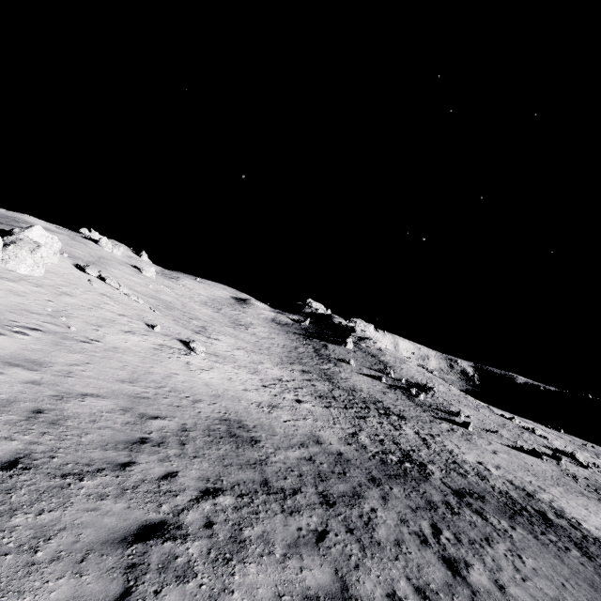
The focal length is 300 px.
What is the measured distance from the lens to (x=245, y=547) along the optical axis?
6.14 metres

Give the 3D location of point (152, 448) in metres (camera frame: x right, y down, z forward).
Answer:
(-4.44, 4.44, 9.02)

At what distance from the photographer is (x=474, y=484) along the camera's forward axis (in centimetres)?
1838

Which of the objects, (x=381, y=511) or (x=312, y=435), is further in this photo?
(x=312, y=435)

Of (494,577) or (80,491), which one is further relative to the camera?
(494,577)

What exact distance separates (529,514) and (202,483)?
17831 mm

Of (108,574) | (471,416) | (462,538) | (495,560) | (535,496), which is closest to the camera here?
(108,574)

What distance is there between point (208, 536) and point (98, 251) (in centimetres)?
6893

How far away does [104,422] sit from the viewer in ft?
31.0

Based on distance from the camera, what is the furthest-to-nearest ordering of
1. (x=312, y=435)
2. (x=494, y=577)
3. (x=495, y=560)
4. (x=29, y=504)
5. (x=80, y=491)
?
1. (x=312, y=435)
2. (x=495, y=560)
3. (x=494, y=577)
4. (x=80, y=491)
5. (x=29, y=504)

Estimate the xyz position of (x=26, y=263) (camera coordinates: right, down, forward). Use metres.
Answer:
(-17.19, -2.33, 18.88)

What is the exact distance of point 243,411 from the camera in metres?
16.9

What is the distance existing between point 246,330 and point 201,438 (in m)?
54.1

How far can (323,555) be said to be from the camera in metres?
6.80

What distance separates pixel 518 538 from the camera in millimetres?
12039

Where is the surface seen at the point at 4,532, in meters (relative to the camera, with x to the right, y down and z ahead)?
(-4.44, 3.49, 4.51)

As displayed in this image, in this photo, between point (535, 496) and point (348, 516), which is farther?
point (535, 496)

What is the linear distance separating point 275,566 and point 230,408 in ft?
36.6

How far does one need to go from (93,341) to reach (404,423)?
27334 mm

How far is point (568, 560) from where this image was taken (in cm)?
1153

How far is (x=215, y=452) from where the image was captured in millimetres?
10500

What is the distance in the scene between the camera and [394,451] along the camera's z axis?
19969 mm

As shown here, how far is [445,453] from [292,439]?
1518cm
